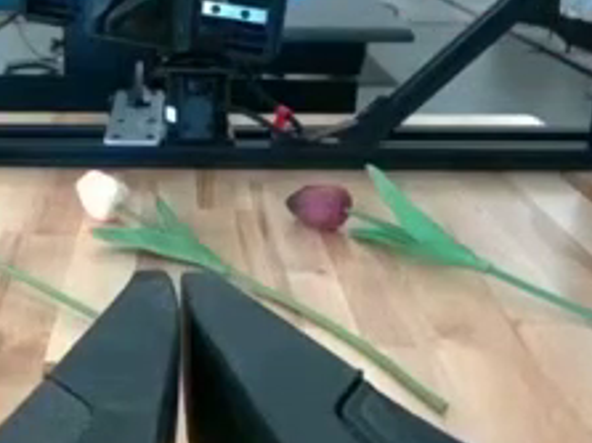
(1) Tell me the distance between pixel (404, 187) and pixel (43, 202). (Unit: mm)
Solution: About 299mm apart.
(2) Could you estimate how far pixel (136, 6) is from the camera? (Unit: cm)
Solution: It's roughly 53.7cm from the lens.
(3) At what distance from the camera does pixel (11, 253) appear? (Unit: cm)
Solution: 57.4cm.
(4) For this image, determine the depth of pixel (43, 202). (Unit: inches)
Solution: 25.9in, roughly.
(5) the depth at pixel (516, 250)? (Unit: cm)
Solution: Roughly 64.4cm from the viewpoint.
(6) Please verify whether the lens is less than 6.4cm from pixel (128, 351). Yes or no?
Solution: No
